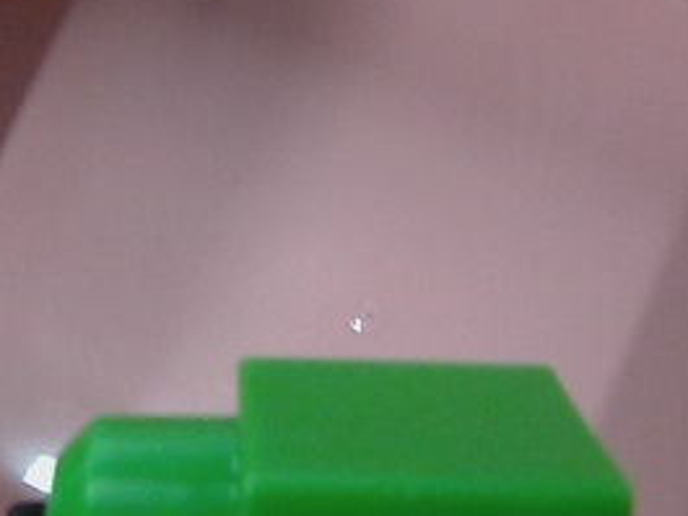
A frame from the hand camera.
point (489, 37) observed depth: 12.9 inches
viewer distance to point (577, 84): 12.7 inches
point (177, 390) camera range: 13.2 inches
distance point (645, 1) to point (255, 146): 4.4 inches
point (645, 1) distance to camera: 12.7 inches
